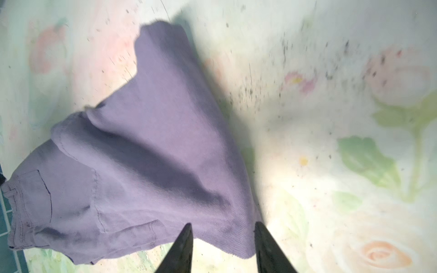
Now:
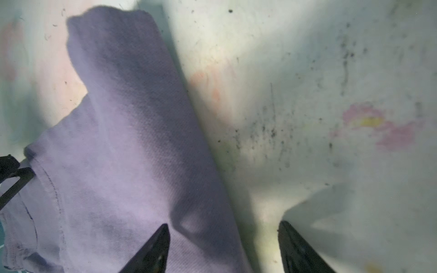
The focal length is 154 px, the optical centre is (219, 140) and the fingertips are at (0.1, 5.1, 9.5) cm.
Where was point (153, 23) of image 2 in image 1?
[184, 31]
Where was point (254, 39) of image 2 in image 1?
[240, 41]
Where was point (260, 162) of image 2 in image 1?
[244, 110]
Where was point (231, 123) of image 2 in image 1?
[227, 88]
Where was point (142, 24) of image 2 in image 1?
[180, 31]
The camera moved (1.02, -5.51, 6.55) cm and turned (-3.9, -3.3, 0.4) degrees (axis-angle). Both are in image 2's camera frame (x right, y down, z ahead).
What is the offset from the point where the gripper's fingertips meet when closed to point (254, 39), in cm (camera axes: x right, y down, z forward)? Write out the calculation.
In image 1: (240, 41)
Lens distortion: small, but non-square pixels can throw off triangulation
Depth by eye ≈ 8.8 cm
Right of the camera ≈ 2.0 cm
Down from the camera ≈ -5.4 cm
From the fingertips = (right, down, depth) - fingertips = (2.0, -5.4, 8.8) - (0.1, 5.1, 9.5) = (1.9, -10.5, -0.7) cm
Between the fingers? no
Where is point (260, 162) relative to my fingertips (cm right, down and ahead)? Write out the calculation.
In image 1: (244, 110)
Lens distortion: small
Corrected for the turn = (244, 110) rotated by (3.9, 3.3, -0.4) degrees = (253, 98)
Parallax in y = 98 - 162 = -64 px
Pixels from centre = 98 - 140 = -42 px
Depth = (focal length × move down - pixels from centre × move ahead) / parallax = (154 × (-5.51) - (-42) × 6.55) / (-64) = (-848.54 - (-275.1)) / (-64) = -573.44 / (-64) = 9.0 cm
Right of the camera = (x - centre x) × depth / focal length = (260 - 219) × 9.0 / 154 = 2.4 cm
Down from the camera = (y - centre y) × depth / focal length = (162 - 140) × 9.0 / 154 = 1.3 cm
From the fingertips = (right, down, depth) - fingertips = (2.4, 1.3, 9.0) - (0.1, 5.1, 9.5) = (2.3, -3.8, -0.5) cm
Between the fingers? no
